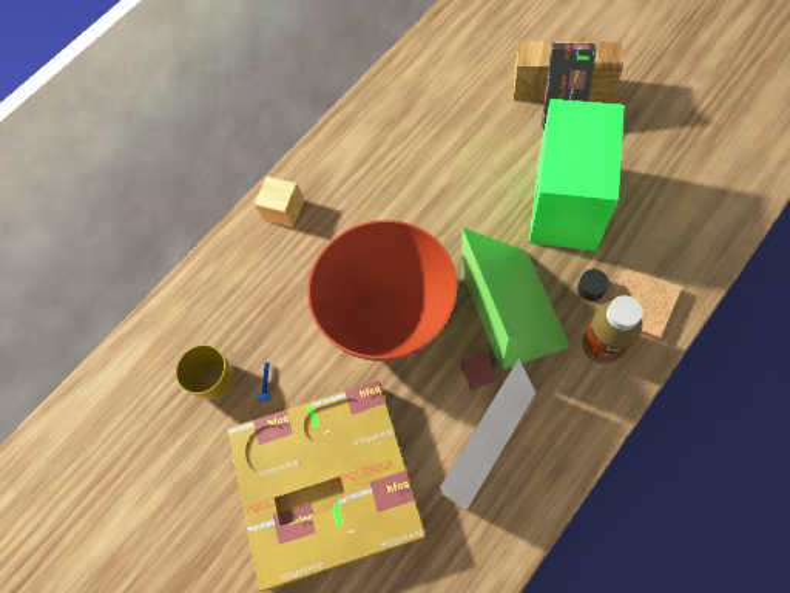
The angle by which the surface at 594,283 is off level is 1°.
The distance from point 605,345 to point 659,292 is 118mm.
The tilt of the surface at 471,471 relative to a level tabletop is 70°.
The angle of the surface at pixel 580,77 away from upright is 27°.
